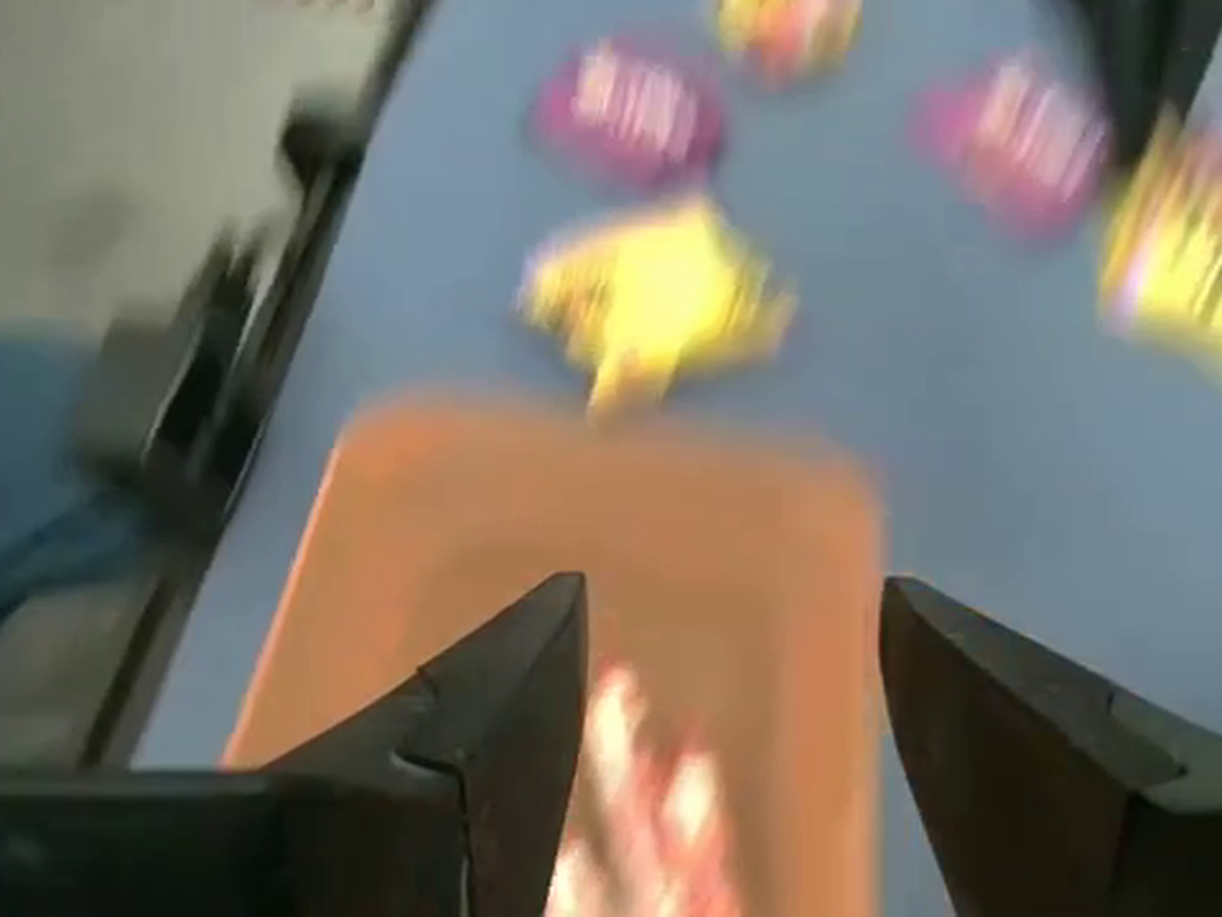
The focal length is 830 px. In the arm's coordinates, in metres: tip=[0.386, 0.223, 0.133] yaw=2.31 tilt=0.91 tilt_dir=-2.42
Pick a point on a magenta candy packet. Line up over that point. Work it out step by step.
Magenta candy packet: pixel (627, 113)
Spot straight below the gripper: (696, 777)
Error right in the image ≈ -0.026 m
Error up in the image ≈ 0.261 m
Image right, in the arm's axes = (cos(yaw), sin(yaw)) = (cos(2.31), sin(2.31)) = (-0.674, 0.739)
Image up, in the arm's axes = (-sin(yaw), cos(yaw)) = (-0.739, -0.674)
Move = error right × image right + error up × image up = -0.026 × (-0.674, 0.739) + 0.261 × (-0.739, -0.674) = (-0.175, -0.195) m
Goal = tip + move = (0.386, 0.223) + (-0.175, -0.195) = (0.211, 0.028) m
Distance to move = √((-0.175)² + (-0.195)²) = 0.262 m
Lined up already (within 0.02 m)? 0.262 ≥ 0.02, so no
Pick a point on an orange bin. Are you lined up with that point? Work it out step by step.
Orange bin: pixel (714, 526)
Spot straight below the gripper: (696, 777)
Error right in the image ≈ 0.004 m
Error up in the image ≈ 0.061 m
Image right, in the arm's axes = (cos(yaw), sin(yaw)) = (cos(2.31), sin(2.31)) = (-0.674, 0.739)
Image up, in the arm's axes = (-sin(yaw), cos(yaw)) = (-0.739, -0.674)
Move = error right × image right + error up × image up = 0.004 × (-0.674, 0.739) + 0.061 × (-0.739, -0.674) = (-0.048, -0.038) m
Goal = tip + move = (0.386, 0.223) + (-0.048, -0.038) = (0.338, 0.185) m
Distance to move = √((-0.048)² + (-0.038)²) = 0.061 m
Lined up (within 0.02 m)? 0.061 ≥ 0.02, so no
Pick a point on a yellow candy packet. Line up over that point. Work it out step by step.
Yellow candy packet: pixel (650, 291)
Spot straight below the gripper: (696, 777)
Error right in the image ≈ -0.014 m
Error up in the image ≈ 0.155 m
Image right, in the arm's axes = (cos(yaw), sin(yaw)) = (cos(2.31), sin(2.31)) = (-0.674, 0.739)
Image up, in the arm's axes = (-sin(yaw), cos(yaw)) = (-0.739, -0.674)
Move = error right × image right + error up × image up = -0.014 × (-0.674, 0.739) + 0.155 × (-0.739, -0.674) = (-0.105, -0.115) m
Goal = tip + move = (0.386, 0.223) + (-0.105, -0.115) = (0.281, 0.108) m
Distance to move = √((-0.105)² + (-0.115)²) = 0.156 m
Lined up already (within 0.02 m)? 0.156 ≥ 0.02, so no
